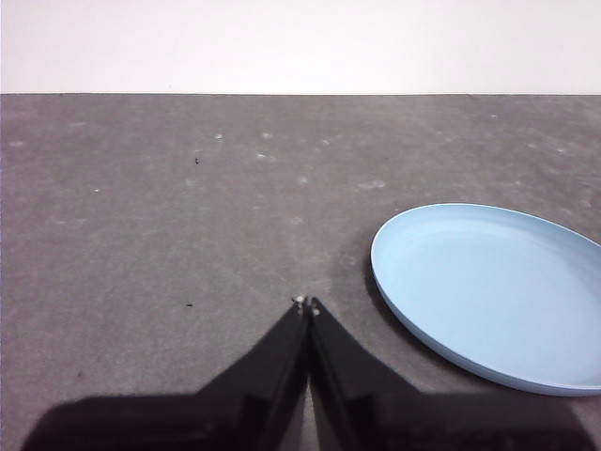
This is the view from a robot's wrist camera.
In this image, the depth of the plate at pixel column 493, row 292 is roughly thirty-three centimetres.
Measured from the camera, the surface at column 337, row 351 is ten centimetres away.
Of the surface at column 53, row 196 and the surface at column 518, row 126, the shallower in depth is the surface at column 53, row 196.
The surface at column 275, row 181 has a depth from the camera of forty-seven centimetres.
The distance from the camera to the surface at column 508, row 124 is sixty-nine centimetres.
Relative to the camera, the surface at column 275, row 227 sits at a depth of thirty-nine centimetres.
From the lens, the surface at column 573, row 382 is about twenty-six centimetres away.
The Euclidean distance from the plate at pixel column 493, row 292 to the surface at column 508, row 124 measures forty-six centimetres.
